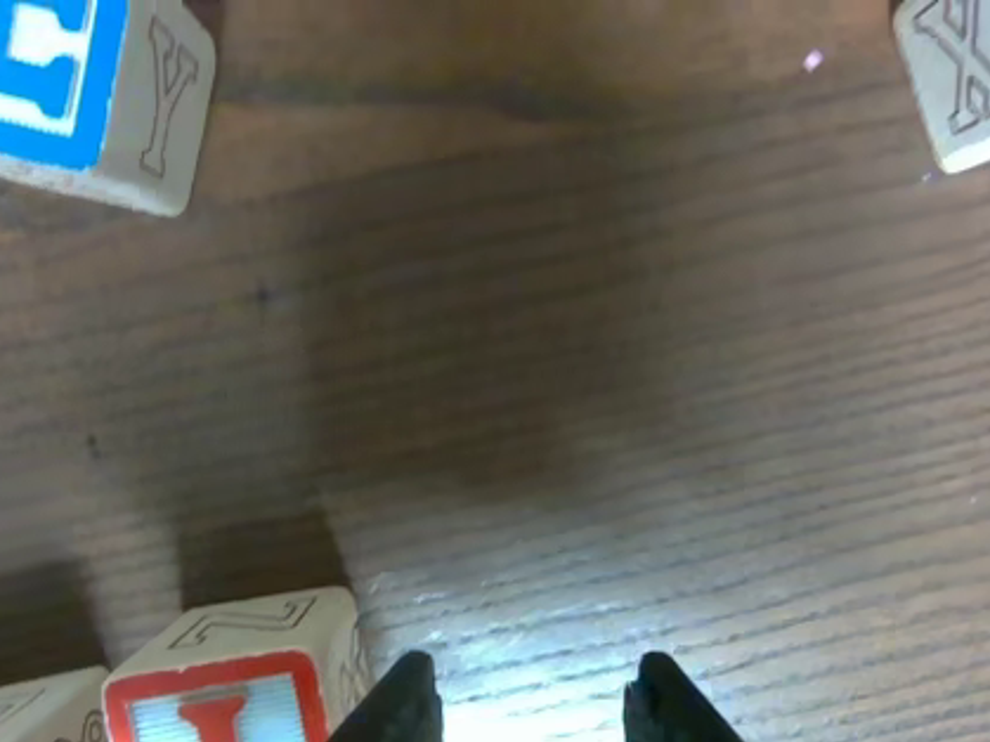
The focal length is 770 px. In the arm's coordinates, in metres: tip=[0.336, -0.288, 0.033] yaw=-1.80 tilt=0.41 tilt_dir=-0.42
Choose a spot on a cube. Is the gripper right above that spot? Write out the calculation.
Cube: at (53, 90)
Spot straight below the gripper: (503, 605)
Offset right in the picture ≈ -0.060 m
Offset up in the picture ≈ 0.075 m
Picture right, in the arm's axes = (cos(yaw), sin(yaw)) = (cos(-1.80), sin(-1.80)) = (-0.227, -0.974)
Picture up, in the arm's axes = (-sin(yaw), cos(yaw)) = (0.974, -0.227)
Move = offset right × picture right + offset up × picture up = -0.060 × (-0.227, -0.974) + 0.075 × (0.974, -0.227) = (0.087, 0.041) m
Target = tip + move = (0.336, -0.288) + (0.087, 0.041) = (0.423, -0.247) m
Length of the move = √(0.087² + 0.041²) = 0.096 m
Lined up (within 0.02 m)? 0.096 ≥ 0.02, so no
